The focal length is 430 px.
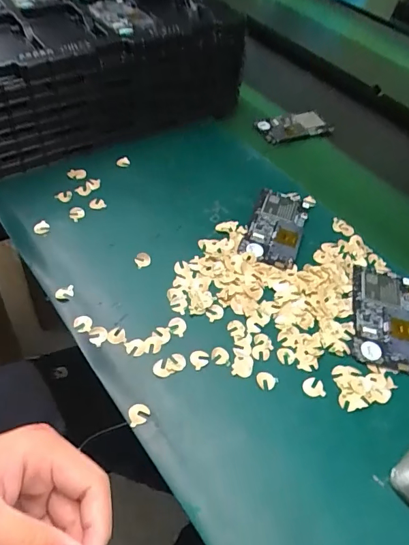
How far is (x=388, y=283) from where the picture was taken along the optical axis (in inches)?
18.22

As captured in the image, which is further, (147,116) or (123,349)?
(147,116)

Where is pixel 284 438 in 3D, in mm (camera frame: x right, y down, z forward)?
(69, 143, 372)

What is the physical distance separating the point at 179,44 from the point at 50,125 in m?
0.16

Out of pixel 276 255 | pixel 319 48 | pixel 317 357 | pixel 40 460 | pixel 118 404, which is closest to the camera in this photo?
pixel 40 460

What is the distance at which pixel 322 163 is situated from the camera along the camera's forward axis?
60.0 cm

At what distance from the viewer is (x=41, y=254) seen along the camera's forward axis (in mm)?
462

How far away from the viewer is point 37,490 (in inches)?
10.13

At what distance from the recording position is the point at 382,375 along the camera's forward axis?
0.41 m

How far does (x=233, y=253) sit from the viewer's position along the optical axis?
47.5cm

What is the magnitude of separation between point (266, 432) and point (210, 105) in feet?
1.40

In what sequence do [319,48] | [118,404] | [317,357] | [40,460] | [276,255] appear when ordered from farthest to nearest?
1. [319,48]
2. [276,255]
3. [317,357]
4. [118,404]
5. [40,460]

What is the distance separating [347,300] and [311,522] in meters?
0.21

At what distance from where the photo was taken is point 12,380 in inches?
23.19

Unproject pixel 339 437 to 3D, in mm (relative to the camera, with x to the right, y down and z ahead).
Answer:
(118, 144, 376)

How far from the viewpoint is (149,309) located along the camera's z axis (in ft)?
1.43

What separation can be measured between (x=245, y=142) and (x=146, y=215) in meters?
0.20

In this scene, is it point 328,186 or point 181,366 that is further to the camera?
point 328,186

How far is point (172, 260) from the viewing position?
1.520 ft

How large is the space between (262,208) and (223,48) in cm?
18.6

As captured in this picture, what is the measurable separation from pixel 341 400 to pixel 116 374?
0.20m

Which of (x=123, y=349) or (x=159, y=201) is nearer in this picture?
(x=123, y=349)

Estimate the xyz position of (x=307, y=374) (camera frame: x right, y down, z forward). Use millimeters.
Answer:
(97, 96, 405)
